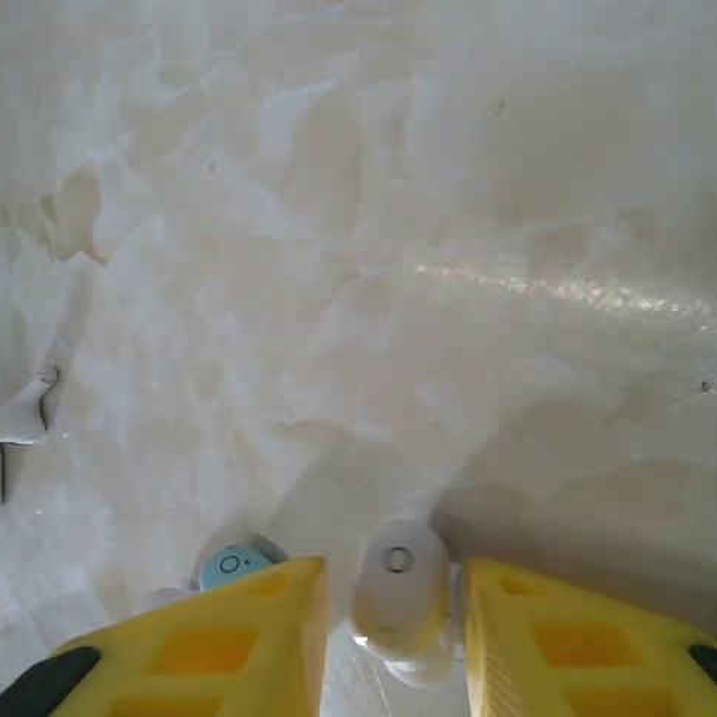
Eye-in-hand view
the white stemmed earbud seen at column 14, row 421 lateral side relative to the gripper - Left
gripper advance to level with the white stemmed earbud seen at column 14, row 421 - 0.09 m
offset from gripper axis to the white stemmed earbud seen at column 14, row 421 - Left: 0.12 m, then down: 0.03 m
